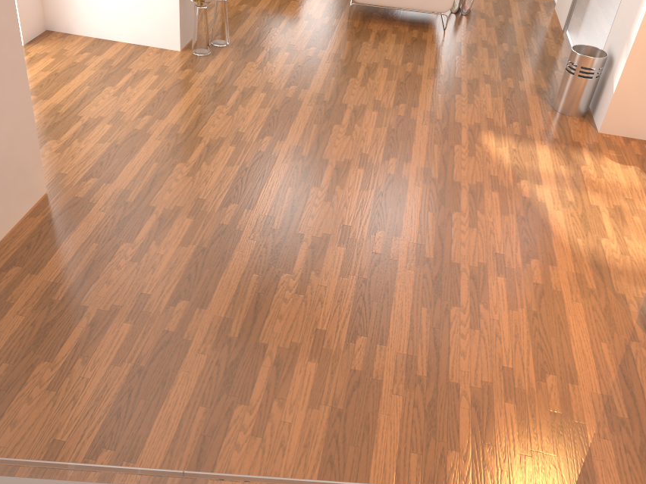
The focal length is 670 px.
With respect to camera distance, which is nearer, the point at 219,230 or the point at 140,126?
the point at 219,230

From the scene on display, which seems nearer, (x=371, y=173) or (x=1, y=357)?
(x=1, y=357)

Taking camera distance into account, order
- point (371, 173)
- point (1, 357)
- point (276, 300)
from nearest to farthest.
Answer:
point (1, 357) → point (276, 300) → point (371, 173)

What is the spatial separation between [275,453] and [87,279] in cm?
123

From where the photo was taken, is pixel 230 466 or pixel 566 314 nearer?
pixel 230 466

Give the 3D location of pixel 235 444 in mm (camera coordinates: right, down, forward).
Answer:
(-315, 727, 2425)

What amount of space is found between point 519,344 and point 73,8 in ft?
13.8

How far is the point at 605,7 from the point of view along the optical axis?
5.23 metres

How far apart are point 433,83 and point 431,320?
2655mm

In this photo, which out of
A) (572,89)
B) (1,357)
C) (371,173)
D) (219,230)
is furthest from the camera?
(572,89)

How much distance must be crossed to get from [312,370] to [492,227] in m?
1.48

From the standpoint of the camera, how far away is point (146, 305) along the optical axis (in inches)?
115

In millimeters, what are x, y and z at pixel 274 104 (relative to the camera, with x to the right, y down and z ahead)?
(-338, -948, 4611)

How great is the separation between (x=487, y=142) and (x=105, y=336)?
2.83 metres

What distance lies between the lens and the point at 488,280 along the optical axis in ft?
10.9

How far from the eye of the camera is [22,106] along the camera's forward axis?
313 cm

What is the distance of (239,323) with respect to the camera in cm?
291

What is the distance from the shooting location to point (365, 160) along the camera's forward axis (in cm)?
413

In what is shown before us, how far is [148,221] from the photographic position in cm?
341

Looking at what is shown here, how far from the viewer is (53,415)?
7.98 ft

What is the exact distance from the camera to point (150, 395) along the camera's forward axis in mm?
2554

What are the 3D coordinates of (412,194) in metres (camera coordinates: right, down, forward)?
(0.51, -0.27, 3.88)

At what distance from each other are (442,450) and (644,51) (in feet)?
10.5
